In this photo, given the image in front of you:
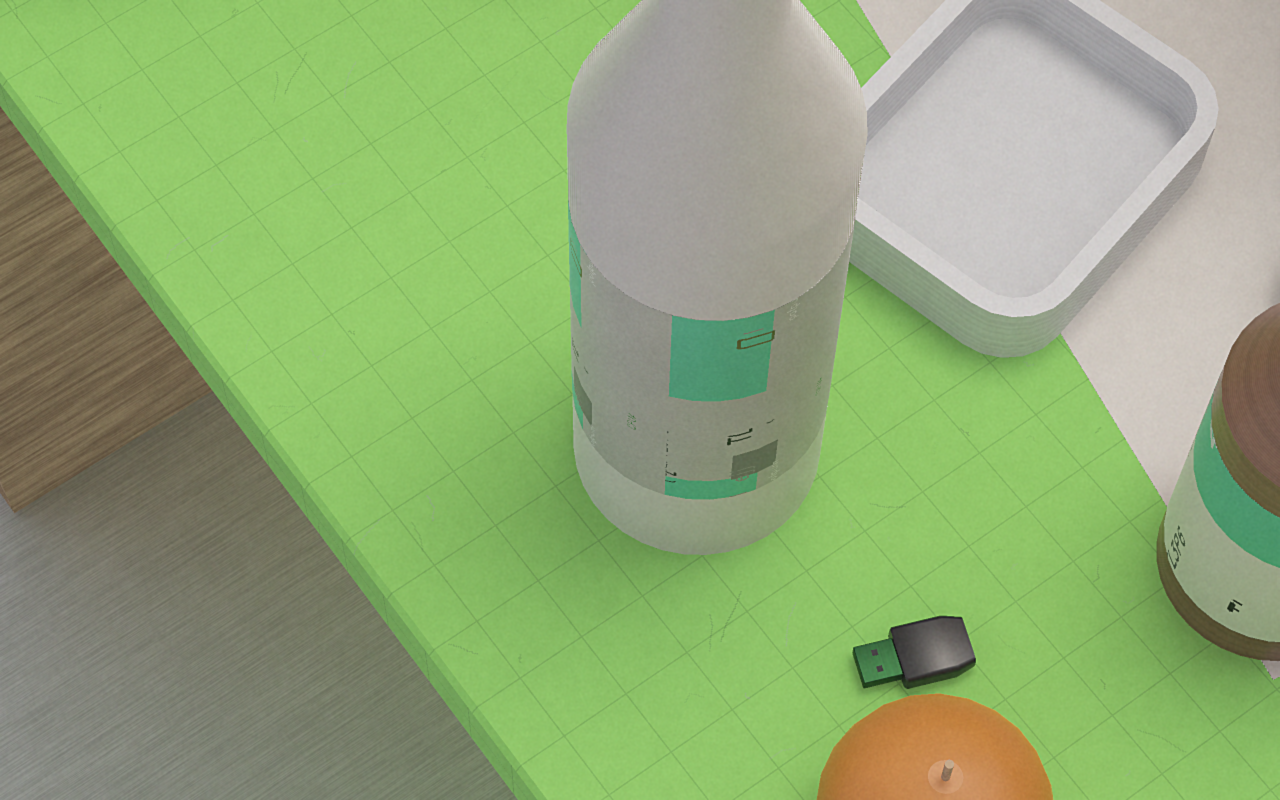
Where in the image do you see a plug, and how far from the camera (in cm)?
(917,653), 88.5 cm

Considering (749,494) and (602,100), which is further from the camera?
(749,494)

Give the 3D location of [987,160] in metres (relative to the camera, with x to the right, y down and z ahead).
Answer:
(0.112, -0.077, 0.966)

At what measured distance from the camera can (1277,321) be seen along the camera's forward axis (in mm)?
809

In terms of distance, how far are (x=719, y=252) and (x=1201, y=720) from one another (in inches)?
9.56

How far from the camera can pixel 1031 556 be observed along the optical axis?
90.8cm

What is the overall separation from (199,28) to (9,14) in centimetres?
6.3

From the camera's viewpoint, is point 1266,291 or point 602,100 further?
point 1266,291

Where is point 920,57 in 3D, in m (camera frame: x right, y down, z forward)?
(0.089, -0.109, 0.958)

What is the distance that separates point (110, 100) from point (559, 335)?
0.170m

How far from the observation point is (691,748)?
34.62 inches

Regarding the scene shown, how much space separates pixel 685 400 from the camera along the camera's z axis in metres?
0.815

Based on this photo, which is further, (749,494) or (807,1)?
(807,1)

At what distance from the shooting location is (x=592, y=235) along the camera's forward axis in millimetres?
767

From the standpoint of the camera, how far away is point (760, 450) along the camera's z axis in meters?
0.850

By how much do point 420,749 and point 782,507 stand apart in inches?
30.32

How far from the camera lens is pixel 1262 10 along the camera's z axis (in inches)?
39.25

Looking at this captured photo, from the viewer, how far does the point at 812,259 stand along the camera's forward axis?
0.763 meters
